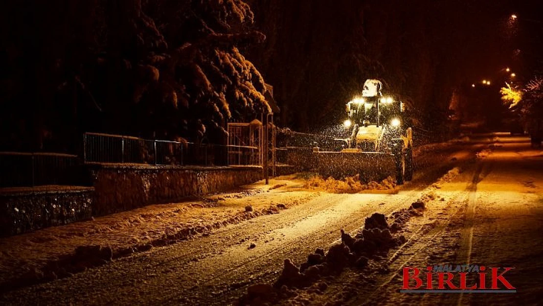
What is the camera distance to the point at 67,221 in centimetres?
1288

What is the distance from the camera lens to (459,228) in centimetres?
1130

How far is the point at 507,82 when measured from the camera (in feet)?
150

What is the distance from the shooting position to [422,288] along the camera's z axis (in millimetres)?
6836

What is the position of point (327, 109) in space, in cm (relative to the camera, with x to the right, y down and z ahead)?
(449, -352, 4209)

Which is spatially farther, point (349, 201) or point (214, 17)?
point (214, 17)

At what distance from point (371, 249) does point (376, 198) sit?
9.21 meters

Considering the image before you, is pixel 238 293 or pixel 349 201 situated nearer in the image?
pixel 238 293

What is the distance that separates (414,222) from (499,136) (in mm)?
63912

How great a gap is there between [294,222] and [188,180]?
707 centimetres

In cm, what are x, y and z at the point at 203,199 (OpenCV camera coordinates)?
(-235, 158, 1792)

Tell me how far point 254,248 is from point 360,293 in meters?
3.33

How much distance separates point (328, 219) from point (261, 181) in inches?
474

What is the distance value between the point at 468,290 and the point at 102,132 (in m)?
14.3

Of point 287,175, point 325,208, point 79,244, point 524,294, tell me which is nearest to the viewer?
point 524,294

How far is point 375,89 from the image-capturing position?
27500 mm

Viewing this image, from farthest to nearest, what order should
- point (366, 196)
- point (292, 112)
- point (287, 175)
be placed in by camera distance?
1. point (292, 112)
2. point (287, 175)
3. point (366, 196)

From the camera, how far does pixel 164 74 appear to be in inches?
702

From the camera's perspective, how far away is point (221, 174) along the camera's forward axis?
2162 centimetres

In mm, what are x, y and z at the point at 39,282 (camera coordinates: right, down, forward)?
(-3428, 1911, 7703)

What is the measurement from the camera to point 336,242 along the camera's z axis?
9969 mm

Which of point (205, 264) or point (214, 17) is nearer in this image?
point (205, 264)

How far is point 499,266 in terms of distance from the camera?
25.8 ft
